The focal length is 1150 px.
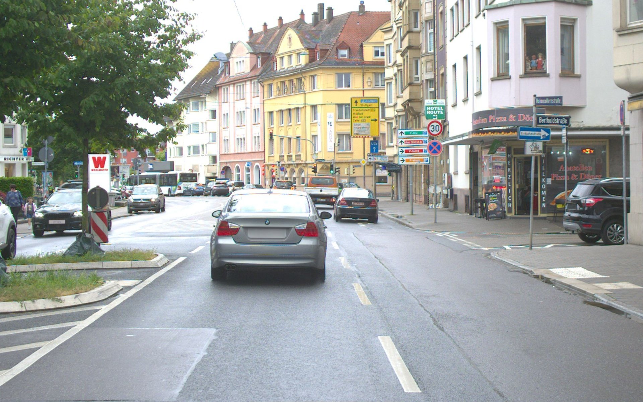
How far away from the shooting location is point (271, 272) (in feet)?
54.9

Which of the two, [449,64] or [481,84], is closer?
[481,84]

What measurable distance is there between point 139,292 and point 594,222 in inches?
639

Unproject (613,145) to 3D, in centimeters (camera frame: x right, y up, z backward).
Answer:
(1030, 179, -4024)

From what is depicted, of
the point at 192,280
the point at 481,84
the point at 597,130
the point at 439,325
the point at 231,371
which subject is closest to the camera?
the point at 231,371

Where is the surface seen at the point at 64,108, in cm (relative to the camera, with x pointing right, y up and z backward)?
(-454, 156, -2040)

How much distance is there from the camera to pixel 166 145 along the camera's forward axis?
70.6 feet

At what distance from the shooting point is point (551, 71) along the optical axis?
3960cm

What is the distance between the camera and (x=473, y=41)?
52.4 meters

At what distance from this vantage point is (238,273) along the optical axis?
1659 cm

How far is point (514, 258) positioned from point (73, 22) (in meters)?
12.3

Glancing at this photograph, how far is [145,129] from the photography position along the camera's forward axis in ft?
71.1

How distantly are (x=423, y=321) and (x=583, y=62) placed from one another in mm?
28973

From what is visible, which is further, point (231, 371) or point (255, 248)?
point (255, 248)

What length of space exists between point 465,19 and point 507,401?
48081mm

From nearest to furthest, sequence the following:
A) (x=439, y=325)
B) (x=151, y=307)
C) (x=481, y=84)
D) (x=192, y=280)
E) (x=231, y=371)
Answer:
1. (x=231, y=371)
2. (x=439, y=325)
3. (x=151, y=307)
4. (x=192, y=280)
5. (x=481, y=84)

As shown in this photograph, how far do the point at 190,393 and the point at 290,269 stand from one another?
25.9 ft

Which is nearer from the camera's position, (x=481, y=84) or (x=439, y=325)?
(x=439, y=325)

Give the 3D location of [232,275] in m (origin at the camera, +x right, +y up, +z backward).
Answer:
(-1.28, -1.15, -16.86)

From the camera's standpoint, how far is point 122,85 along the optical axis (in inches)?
781

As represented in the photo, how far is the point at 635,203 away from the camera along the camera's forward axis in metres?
27.5

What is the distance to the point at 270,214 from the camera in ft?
54.0

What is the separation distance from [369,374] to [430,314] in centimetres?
425
